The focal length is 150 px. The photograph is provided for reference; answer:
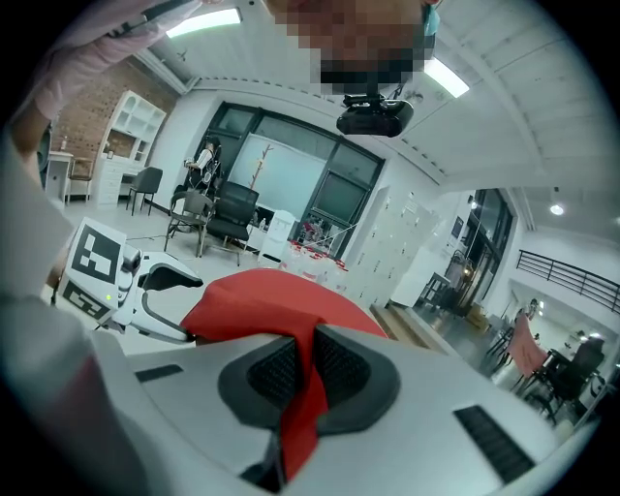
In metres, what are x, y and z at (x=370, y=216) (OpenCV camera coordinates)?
(0.918, -0.530, 2.229)

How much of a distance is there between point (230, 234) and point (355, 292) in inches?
77.90

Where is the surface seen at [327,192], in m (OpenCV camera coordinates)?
(0.274, -1.090, 2.663)

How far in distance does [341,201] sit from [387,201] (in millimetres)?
975

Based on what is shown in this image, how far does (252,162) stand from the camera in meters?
2.449

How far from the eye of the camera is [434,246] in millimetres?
2615

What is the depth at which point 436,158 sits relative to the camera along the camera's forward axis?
1.925 meters

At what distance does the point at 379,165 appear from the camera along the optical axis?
2.556 meters

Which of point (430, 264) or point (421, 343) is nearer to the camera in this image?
point (421, 343)

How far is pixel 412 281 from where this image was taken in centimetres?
219.9

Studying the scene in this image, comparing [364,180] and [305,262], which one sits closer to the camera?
[305,262]

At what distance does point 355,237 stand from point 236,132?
3.110m

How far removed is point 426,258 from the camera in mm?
2118

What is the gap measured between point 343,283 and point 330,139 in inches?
105.63

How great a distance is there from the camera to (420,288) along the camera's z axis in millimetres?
2214

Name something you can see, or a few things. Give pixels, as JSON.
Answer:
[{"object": "tablecloth", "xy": [261, 296]}]

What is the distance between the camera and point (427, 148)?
185.3 cm

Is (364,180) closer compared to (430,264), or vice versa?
(430,264)
